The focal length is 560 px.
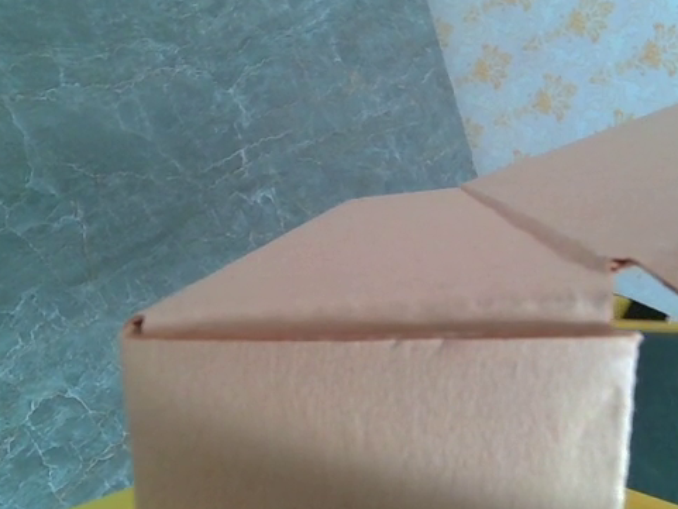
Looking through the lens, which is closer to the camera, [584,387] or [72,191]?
[584,387]

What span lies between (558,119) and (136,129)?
1.627 feet

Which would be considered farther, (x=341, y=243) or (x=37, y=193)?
(x=37, y=193)

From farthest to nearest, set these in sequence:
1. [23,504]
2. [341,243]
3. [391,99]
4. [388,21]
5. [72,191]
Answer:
[388,21] → [391,99] → [72,191] → [23,504] → [341,243]

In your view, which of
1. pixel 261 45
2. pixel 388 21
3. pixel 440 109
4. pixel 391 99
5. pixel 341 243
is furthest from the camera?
pixel 440 109

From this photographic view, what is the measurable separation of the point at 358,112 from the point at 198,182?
0.20 metres

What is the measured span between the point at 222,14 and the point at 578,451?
41.2 centimetres

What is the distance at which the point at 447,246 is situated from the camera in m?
0.07

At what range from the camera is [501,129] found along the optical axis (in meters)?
0.69

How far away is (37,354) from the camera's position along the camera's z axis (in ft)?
0.83

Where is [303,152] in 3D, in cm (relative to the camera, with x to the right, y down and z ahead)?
(-2.6, -7.7, 42.7)

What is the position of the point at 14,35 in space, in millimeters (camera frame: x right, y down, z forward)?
(-159, -107, 285)

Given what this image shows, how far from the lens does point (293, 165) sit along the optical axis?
415 mm

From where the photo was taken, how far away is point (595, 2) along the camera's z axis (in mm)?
606

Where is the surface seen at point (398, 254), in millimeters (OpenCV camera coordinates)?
(7, 0, 63)

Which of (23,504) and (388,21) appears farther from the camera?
(388,21)

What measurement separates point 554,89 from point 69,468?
24.09 inches

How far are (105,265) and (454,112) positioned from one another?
1.578 feet

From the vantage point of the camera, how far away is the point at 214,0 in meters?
0.40

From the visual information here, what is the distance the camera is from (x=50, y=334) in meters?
0.26

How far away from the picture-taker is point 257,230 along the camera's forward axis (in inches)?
14.57

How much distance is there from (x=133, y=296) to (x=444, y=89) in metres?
0.48

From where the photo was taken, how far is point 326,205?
0.43m
